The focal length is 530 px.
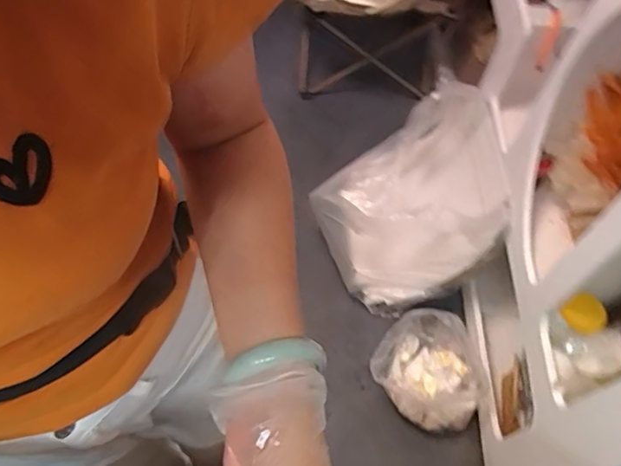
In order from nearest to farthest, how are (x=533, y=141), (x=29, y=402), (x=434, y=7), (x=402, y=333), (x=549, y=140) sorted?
(x=29, y=402) < (x=549, y=140) < (x=533, y=141) < (x=402, y=333) < (x=434, y=7)

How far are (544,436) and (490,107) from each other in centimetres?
79.3

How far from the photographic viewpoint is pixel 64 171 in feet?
0.652

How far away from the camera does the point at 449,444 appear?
4.360 feet

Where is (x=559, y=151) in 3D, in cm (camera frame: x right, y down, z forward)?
(47.6, -15.7, 105.2)

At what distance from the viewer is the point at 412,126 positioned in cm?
144.4

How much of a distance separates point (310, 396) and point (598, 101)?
984mm

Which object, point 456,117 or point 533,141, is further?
point 456,117

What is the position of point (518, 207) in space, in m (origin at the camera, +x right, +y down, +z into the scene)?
(0.456, -0.056, 1.199)

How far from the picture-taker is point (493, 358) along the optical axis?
1445 millimetres

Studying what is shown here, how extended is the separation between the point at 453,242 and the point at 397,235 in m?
0.136

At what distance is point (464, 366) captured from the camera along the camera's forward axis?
1330mm

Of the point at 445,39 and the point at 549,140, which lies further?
the point at 445,39

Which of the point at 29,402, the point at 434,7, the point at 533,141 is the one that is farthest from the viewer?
the point at 434,7

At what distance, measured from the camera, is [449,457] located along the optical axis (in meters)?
1.315

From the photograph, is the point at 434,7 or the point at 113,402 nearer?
the point at 113,402

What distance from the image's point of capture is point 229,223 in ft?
1.125

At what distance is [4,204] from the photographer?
0.192 meters

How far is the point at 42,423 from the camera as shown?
1.244 ft

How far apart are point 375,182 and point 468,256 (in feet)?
1.073

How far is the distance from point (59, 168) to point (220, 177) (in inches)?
6.26

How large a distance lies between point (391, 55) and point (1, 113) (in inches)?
80.61

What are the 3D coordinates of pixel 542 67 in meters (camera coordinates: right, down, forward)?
(0.544, -0.388, 1.286)
